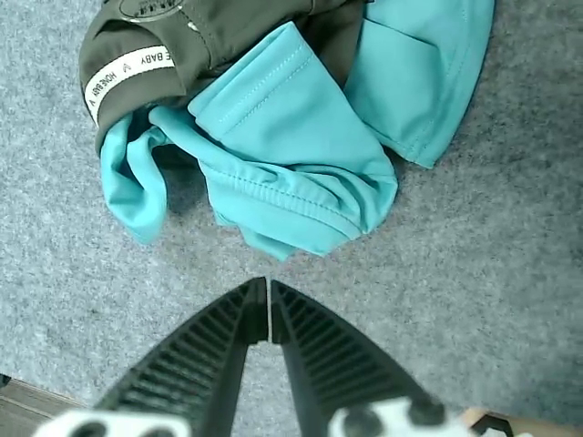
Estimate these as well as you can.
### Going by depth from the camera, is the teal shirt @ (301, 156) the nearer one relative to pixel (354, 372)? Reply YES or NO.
NO

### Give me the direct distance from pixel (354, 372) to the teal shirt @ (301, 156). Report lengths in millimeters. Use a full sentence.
The Euclidean distance from pixel (354, 372) to the teal shirt @ (301, 156) measures 144 millimetres.

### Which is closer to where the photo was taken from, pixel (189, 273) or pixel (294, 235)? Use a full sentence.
Of pixel (189, 273) and pixel (294, 235), nearest the camera position is pixel (294, 235).

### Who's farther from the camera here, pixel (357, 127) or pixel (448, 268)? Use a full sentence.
Given pixel (357, 127) and pixel (448, 268), the farther one from the lens is pixel (448, 268).

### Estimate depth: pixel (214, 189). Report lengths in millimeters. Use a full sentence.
From where the picture was taken, pixel (214, 189) is about 225 millimetres away.

